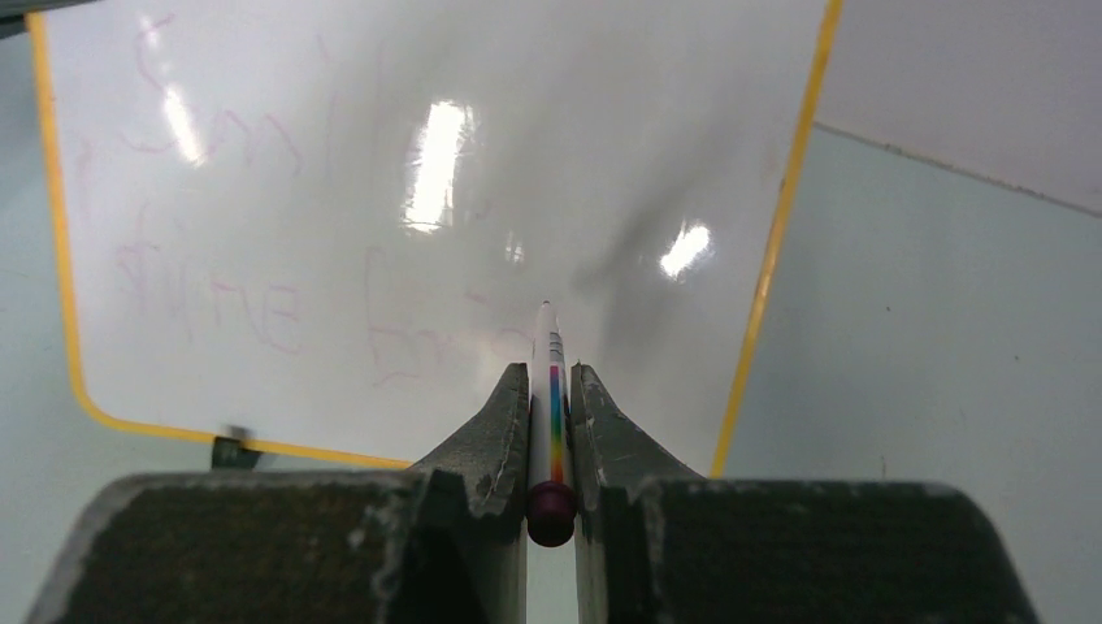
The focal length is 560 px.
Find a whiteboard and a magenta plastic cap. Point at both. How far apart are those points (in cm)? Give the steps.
Whiteboard: at (354, 174), depth ≈ 26.3 cm
Magenta plastic cap: at (552, 506), depth ≈ 8.9 cm
Offset across the image ≈ 13.5 cm
Depth offset = 26.3 − 8.9 = 17.4 cm
Straight-line distance = √(offset across the image² + depth offset²) = √(13.5² + 17.4²) = 22.0 cm
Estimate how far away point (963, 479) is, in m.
0.356
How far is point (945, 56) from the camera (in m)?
0.459
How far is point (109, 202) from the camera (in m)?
0.267
